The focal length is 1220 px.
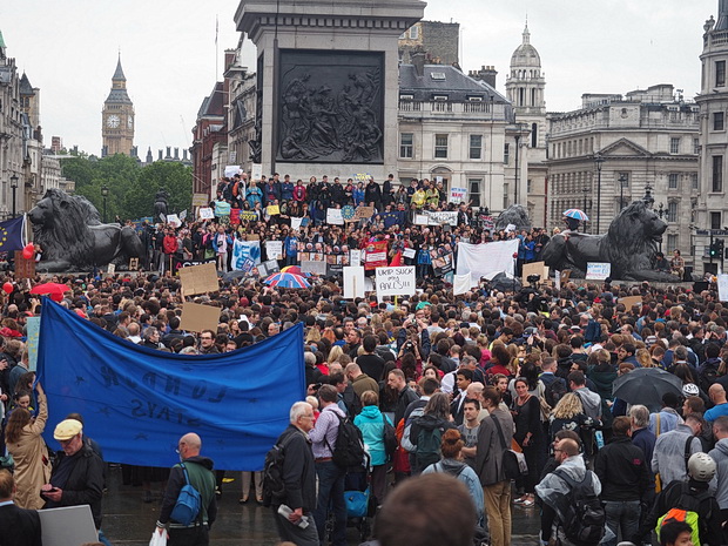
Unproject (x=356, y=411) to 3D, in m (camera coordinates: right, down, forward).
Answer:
(-0.08, 1.41, 12.43)

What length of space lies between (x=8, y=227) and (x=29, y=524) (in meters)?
21.7

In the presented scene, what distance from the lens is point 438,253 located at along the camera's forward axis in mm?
35156

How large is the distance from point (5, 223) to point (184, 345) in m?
16.0

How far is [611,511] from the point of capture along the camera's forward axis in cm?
1083

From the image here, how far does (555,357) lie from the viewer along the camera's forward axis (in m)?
14.2

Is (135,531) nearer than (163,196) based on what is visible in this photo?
Yes

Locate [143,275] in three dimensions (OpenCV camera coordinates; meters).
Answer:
(-5.58, 0.06, 31.00)

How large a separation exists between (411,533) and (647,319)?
15.8 meters

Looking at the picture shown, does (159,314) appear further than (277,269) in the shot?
No

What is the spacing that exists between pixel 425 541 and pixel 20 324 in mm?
13689

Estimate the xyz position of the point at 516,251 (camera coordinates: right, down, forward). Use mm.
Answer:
(3860, -536, 31062)

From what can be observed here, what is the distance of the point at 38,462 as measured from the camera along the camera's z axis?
988cm

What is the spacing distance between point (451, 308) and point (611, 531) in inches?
384

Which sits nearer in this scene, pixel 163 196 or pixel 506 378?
pixel 506 378

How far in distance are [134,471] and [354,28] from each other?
2825cm

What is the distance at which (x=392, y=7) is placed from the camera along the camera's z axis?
3997 centimetres

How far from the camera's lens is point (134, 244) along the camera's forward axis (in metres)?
35.1

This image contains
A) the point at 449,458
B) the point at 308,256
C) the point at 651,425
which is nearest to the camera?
the point at 449,458

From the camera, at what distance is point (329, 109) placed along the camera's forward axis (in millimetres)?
39156

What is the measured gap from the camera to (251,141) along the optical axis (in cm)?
4225

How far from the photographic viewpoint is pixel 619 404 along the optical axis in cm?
1353

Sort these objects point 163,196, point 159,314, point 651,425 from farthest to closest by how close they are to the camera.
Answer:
point 163,196
point 159,314
point 651,425
